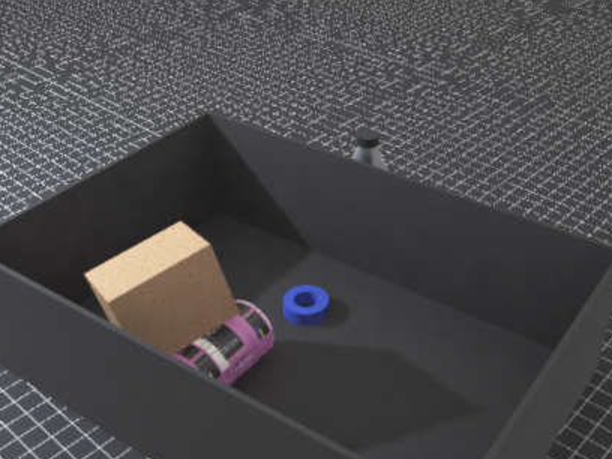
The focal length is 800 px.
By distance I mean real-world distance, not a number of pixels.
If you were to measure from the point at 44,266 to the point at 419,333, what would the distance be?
46.4cm

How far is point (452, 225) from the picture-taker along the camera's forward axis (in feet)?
3.164

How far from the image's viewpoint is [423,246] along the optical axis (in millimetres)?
1008

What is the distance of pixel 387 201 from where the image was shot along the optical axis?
1.009m

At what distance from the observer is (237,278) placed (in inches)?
42.95

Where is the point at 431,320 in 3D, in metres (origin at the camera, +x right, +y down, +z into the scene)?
(0.159, 0.115, 1.010)

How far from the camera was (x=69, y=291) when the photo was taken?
102.8cm

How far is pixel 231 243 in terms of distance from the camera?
1.158 meters

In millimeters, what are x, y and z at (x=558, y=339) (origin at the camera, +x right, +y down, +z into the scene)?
(304, 133, 949)

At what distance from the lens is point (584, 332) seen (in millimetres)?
783

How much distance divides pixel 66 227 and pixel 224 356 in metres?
0.270

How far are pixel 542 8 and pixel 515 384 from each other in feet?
4.434

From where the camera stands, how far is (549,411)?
0.765 m

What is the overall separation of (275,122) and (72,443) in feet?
2.541

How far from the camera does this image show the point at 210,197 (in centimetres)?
120.2

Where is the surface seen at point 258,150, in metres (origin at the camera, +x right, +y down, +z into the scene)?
(-0.065, -0.109, 1.108)
